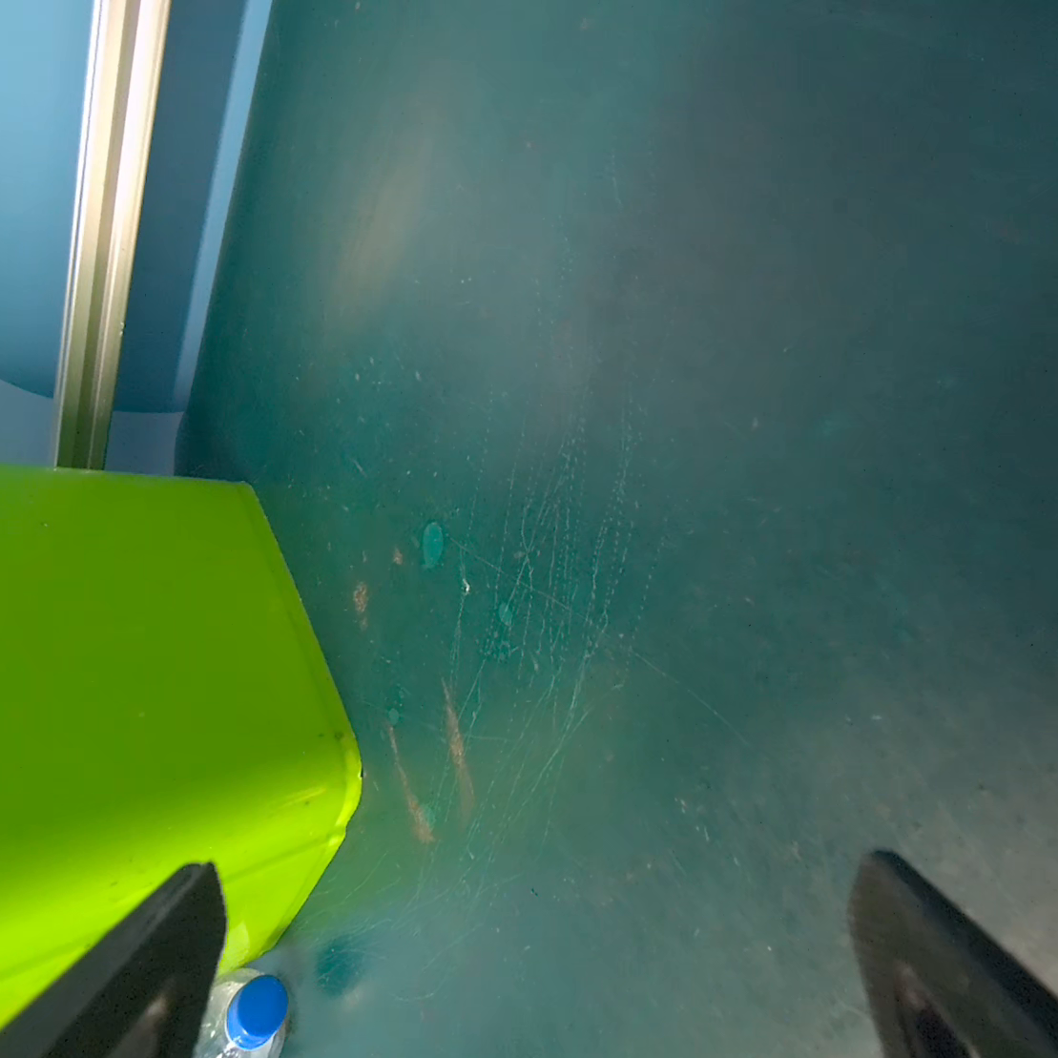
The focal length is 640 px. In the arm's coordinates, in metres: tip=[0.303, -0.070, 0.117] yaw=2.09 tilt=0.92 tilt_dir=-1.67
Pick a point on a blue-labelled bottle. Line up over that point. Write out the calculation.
Blue-labelled bottle: at (246, 1042)
Going straight down, the gripper lands at: (803, 734)
Error right in the picture: about -0.291 m
Error up in the picture: about -0.213 m
Picture right, in the arm's axes = (cos(yaw), sin(yaw)) = (cos(2.09), sin(2.09)) = (-0.496, 0.868)
Picture up, in the arm's axes = (-sin(yaw), cos(yaw)) = (-0.868, -0.496)
Move = error right * picture right + error up * picture up = -0.291 * (-0.496, 0.868) + (-0.213) * (-0.868, -0.496) = (0.329, -0.147) m
New position = tip + move = (0.303, -0.070) + (0.329, -0.147) = (0.632, -0.217) m
Length of the move = sqrt(0.329^2 + (-0.147)^2) = 0.360 m
Lined up before moving (within 0.02 m)? 0.360 >= 0.02, so no
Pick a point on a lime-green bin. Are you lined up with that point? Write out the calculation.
Lime-green bin: at (12, 734)
Going straight down, the gripper lands at: (803, 734)
Error right in the picture: about -0.251 m
Error up in the picture: about -0.024 m
Picture right, in the arm's axes = (cos(yaw), sin(yaw)) = (cos(2.09), sin(2.09)) = (-0.496, 0.868)
Picture up, in the arm's axes = (-sin(yaw), cos(yaw)) = (-0.868, -0.496)
Move = error right * picture right + error up * picture up = -0.251 * (-0.496, 0.868) + (-0.024) * (-0.868, -0.496) = (0.145, -0.206) m
New position = tip + move = (0.303, -0.070) + (0.145, -0.206) = (0.448, -0.276) m
Length of the move = sqrt(0.145^2 + (-0.206)^2) = 0.252 m
Lined up (within 0.02 m)? 0.252 >= 0.02, so no
